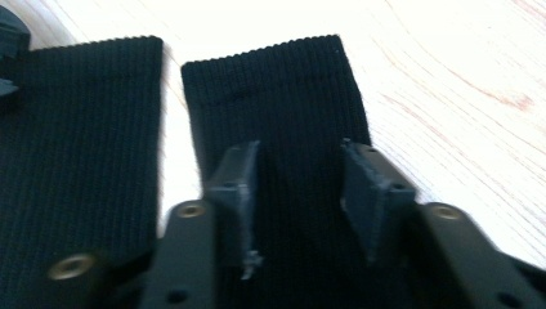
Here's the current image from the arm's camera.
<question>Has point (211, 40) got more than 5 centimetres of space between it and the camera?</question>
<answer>yes</answer>
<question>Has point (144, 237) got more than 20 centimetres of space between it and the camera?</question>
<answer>no</answer>
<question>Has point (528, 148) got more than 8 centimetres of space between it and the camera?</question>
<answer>yes</answer>
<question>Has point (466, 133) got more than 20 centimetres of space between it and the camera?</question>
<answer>no</answer>
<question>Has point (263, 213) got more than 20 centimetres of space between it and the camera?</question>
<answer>no</answer>
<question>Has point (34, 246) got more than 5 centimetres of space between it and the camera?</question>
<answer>yes</answer>
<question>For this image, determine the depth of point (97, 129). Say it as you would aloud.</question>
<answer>ten centimetres</answer>
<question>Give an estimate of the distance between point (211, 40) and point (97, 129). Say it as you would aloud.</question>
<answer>six centimetres</answer>
